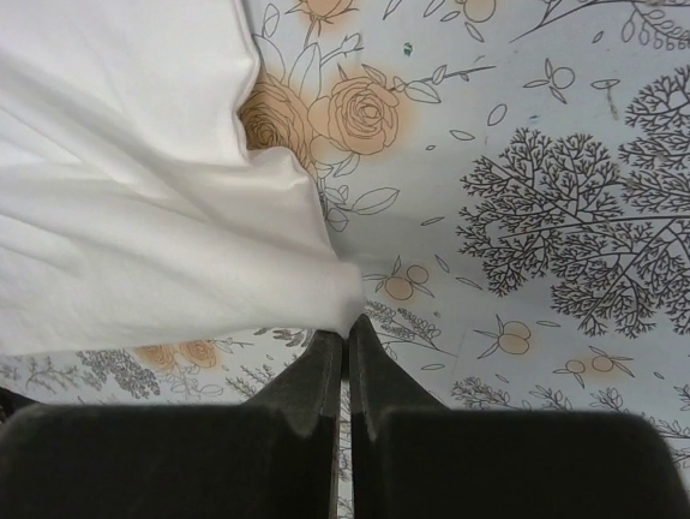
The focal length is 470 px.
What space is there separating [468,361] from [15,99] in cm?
25.0

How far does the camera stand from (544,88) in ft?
0.434

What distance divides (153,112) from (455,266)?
141mm

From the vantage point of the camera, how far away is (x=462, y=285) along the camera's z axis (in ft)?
0.567

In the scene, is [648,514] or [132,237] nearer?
[648,514]

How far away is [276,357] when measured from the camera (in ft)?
0.781

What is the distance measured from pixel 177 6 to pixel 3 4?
101 mm

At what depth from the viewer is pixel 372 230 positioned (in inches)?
7.07

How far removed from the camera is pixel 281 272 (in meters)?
0.187

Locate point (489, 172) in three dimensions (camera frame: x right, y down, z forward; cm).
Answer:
(4.6, -2.8, 15.0)

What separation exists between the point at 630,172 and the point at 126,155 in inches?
8.03

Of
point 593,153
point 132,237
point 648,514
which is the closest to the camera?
point 648,514

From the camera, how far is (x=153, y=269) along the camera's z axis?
0.791ft

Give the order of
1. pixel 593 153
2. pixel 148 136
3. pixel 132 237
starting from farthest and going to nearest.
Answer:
pixel 132 237 > pixel 148 136 > pixel 593 153

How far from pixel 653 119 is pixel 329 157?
3.98 inches

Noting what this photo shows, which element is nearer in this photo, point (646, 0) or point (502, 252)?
point (646, 0)

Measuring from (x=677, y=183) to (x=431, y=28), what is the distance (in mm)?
82

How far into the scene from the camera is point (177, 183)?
0.213m

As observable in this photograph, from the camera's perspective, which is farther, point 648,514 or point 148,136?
point 148,136

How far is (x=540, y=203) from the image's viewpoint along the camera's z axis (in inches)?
5.79

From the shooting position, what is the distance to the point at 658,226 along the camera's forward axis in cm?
13.5

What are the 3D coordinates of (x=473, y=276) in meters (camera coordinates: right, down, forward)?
(0.046, 0.006, 0.169)

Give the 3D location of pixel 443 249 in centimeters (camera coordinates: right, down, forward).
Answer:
(3.5, -0.4, 17.0)
